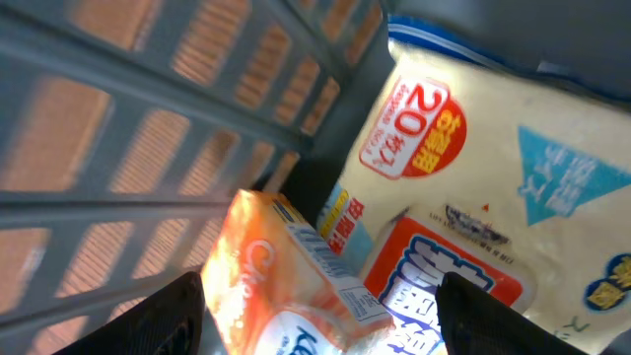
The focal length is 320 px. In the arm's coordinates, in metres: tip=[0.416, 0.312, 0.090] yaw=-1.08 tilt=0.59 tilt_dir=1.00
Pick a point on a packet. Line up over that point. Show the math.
Packet: at (290, 305)
Spot straight below the gripper: (317, 288)
Gap right in the image: about -0.009 m
Gap up in the image: about -0.006 m
Image right, in the arm's axes = (cos(yaw), sin(yaw)) = (cos(-1.08), sin(-1.08)) = (0.471, -0.882)
Image up, in the arm's axes = (-sin(yaw), cos(yaw)) = (0.882, 0.471)
Move = gap right * image right + gap up * image up = -0.009 * (0.471, -0.882) + (-0.006) * (0.882, 0.471) = (-0.010, 0.005) m
New position = tip + move = (0.416, 0.312) + (-0.010, 0.005) = (0.406, 0.317) m
Distance to move = sqrt((-0.010)^2 + 0.005^2) = 0.011 m
Lined up before the move (within 0.02 m)? 0.011 < 0.02, so yes
